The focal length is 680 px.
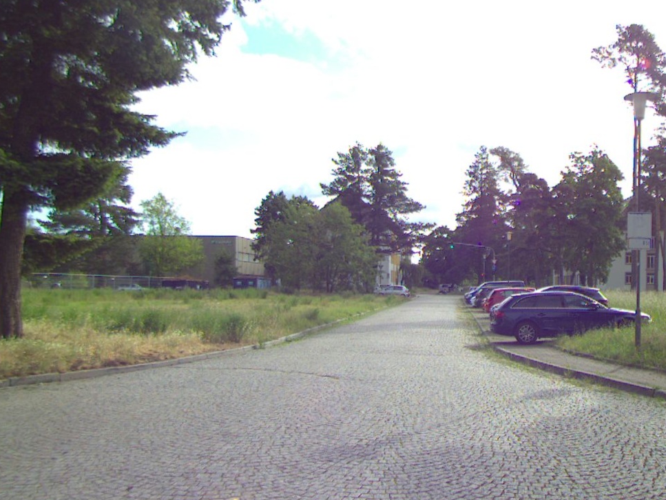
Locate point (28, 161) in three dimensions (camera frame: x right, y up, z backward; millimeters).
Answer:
(-5485, 1535, -13549)

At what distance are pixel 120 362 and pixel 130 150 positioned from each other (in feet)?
13.0

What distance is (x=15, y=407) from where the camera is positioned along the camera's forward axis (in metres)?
8.93

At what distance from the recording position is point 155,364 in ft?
46.2

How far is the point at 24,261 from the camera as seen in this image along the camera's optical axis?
47.7 ft

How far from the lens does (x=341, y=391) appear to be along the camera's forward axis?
9.52 meters

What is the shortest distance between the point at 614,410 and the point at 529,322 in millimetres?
10591

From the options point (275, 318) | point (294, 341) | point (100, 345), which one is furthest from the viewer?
point (275, 318)

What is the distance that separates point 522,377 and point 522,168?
70.1 meters

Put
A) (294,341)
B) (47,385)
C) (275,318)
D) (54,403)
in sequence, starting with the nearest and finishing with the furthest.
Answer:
(54,403) < (47,385) < (294,341) < (275,318)

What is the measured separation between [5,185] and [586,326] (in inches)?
495

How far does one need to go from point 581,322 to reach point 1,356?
1361 centimetres

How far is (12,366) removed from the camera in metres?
11.9

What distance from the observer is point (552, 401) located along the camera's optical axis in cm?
855

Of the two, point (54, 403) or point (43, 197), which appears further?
point (43, 197)

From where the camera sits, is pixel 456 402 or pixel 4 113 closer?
pixel 456 402

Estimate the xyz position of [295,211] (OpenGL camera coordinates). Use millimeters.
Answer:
(-3847, 3993, -76499)

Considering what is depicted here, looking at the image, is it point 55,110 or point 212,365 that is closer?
point 212,365

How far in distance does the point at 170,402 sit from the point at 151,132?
6.70 metres

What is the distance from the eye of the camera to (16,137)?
13.9 metres

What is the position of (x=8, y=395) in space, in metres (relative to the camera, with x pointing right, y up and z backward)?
(-4.51, -2.00, -10.30)

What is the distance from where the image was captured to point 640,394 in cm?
960

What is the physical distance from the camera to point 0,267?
13.9m
